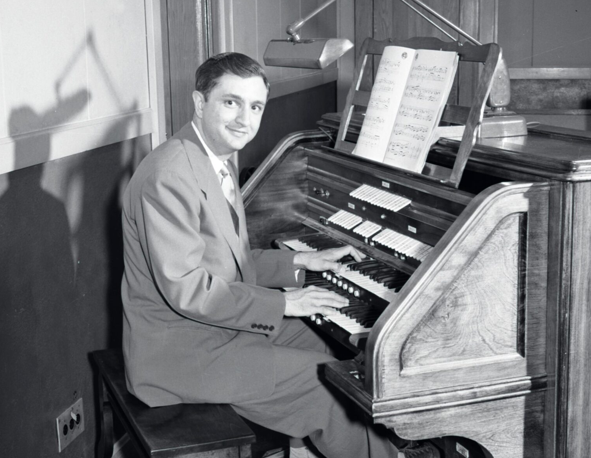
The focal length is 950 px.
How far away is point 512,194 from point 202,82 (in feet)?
3.09

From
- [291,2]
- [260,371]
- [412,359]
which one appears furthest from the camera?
[291,2]

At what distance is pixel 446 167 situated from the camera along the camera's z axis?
257cm

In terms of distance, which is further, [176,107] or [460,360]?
[176,107]

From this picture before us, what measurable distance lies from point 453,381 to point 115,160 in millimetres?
1699

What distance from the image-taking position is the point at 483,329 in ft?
6.89

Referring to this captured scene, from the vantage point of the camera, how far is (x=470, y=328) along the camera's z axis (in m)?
2.09

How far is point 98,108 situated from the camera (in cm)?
318

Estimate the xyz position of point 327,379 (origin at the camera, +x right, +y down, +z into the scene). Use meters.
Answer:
(0.08, 0.37, 2.30)

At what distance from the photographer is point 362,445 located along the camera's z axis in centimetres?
259

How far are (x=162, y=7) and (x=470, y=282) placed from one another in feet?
7.44

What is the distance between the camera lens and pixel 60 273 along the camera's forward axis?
2.98 metres

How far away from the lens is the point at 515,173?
2175mm

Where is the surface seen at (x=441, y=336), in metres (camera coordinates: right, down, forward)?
(0.32, 0.24, 2.05)

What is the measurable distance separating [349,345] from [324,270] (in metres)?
0.46

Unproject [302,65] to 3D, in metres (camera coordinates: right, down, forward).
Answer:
(0.02, -0.50, 2.94)

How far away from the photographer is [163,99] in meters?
3.74

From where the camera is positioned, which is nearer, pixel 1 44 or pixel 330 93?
pixel 1 44

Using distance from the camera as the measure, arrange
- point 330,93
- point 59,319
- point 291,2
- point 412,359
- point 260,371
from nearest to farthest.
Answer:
point 412,359 → point 260,371 → point 59,319 → point 291,2 → point 330,93

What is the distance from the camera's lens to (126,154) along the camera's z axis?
343 centimetres

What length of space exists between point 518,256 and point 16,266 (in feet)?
4.65

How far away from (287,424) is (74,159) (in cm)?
112
